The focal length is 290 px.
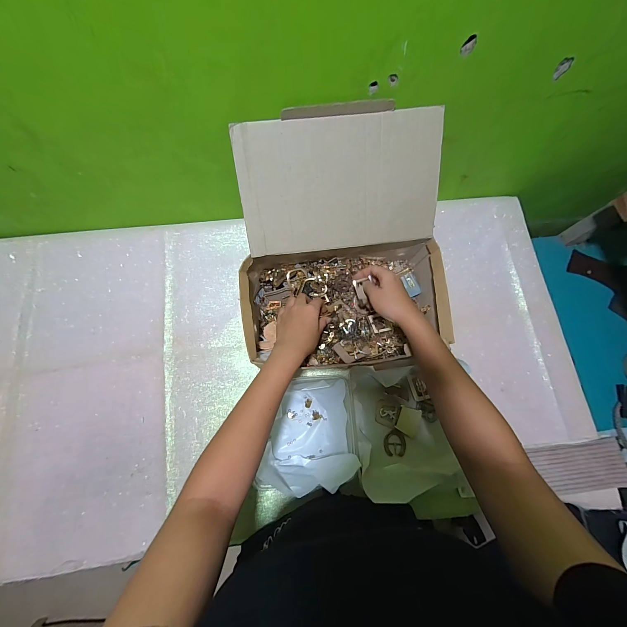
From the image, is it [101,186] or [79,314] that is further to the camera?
[79,314]

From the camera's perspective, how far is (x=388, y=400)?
1.728 ft

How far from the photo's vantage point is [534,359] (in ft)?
1.813

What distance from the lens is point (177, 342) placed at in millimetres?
547

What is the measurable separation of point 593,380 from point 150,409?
1017 mm

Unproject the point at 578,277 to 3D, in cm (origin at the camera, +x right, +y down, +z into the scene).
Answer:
(70.4, -9.6, 76.1)

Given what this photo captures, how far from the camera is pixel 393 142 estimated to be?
0.435 m

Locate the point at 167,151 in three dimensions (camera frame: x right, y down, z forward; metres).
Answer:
(-0.228, -0.252, 0.446)

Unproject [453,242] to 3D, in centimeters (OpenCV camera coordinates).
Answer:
(30.2, -15.4, 61.6)

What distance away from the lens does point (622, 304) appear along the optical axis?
740 millimetres

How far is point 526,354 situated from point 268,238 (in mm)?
537

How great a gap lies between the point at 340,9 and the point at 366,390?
0.535 m

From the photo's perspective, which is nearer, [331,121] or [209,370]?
[331,121]

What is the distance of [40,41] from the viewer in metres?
0.298

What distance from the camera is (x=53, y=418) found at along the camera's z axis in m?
0.506

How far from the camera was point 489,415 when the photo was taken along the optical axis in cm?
34.0

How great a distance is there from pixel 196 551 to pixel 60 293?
57.5 cm

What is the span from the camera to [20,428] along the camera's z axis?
0.500m

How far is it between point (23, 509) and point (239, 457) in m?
0.442

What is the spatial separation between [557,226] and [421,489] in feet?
2.546

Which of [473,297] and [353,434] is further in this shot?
[473,297]
